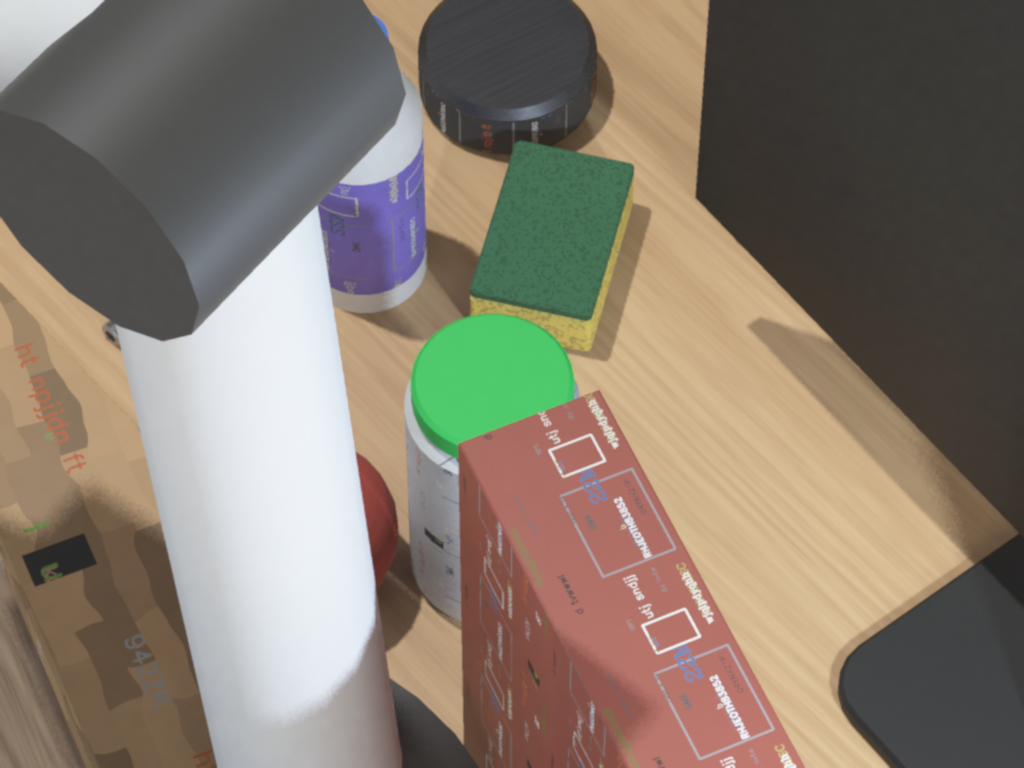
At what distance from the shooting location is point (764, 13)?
5.326ft

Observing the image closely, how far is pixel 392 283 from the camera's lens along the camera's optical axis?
1835 millimetres

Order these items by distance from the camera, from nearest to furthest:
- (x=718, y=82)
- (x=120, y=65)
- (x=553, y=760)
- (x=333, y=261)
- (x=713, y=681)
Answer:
(x=120, y=65), (x=713, y=681), (x=553, y=760), (x=718, y=82), (x=333, y=261)

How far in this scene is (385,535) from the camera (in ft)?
5.660

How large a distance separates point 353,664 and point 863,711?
0.345 meters

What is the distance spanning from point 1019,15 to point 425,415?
0.327m

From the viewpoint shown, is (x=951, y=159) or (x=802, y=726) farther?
(x=802, y=726)

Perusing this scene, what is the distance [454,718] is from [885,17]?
387mm

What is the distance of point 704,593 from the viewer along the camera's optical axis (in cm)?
143.3

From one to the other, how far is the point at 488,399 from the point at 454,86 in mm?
272

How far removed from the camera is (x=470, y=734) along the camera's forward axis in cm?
164.8

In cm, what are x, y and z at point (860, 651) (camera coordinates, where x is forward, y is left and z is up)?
(174.3, -15.2, -11.7)

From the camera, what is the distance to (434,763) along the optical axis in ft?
5.177

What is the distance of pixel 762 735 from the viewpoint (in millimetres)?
1403

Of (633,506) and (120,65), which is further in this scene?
(633,506)

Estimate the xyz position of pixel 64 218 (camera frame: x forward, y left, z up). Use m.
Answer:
(1.217, 0.136, 0.050)

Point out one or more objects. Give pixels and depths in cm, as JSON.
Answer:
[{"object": "can", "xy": [507, 71], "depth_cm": 188.2}]

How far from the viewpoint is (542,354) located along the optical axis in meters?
1.659
